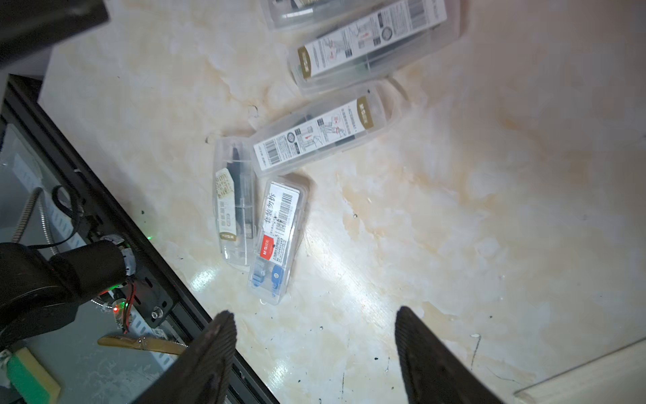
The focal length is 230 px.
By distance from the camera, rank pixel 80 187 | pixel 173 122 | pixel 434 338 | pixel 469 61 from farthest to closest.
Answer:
pixel 80 187 → pixel 173 122 → pixel 469 61 → pixel 434 338

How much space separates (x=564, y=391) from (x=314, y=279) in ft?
0.728

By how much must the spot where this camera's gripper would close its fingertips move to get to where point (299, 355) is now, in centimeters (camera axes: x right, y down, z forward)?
(-1.8, 12.2, 16.5)

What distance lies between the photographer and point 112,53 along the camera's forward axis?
285 mm

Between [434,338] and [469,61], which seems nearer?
[434,338]

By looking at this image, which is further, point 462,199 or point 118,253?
point 118,253

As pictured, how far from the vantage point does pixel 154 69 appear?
269 millimetres

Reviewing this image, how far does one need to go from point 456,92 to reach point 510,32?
0.050m

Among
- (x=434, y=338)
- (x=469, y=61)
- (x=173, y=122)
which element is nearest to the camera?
(x=434, y=338)

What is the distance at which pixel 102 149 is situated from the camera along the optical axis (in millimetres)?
312

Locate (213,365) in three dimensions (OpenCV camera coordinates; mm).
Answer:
(-35, 55, 78)

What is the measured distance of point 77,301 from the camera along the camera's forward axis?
24.4 centimetres

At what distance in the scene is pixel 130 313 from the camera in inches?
12.81

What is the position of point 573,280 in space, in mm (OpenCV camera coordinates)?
(203, 63, 177)

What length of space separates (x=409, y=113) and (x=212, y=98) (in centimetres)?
20.7

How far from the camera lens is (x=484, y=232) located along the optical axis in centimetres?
19.1

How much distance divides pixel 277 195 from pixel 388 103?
130 millimetres

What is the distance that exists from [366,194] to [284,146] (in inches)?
3.51

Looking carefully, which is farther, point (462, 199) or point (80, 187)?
point (80, 187)

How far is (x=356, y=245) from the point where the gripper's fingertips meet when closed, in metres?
0.135

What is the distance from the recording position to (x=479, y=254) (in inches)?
7.62

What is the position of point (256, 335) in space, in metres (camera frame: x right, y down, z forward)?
(-0.072, 0.160, 0.276)

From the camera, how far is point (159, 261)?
308 millimetres

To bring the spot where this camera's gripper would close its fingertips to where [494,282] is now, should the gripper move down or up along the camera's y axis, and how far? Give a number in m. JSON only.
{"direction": "down", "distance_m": 0.020}

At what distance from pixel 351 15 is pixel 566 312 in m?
0.284

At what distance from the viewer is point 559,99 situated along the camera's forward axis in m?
0.166

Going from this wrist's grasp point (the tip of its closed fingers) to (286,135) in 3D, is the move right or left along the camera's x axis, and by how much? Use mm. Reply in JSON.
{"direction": "left", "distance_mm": 28}
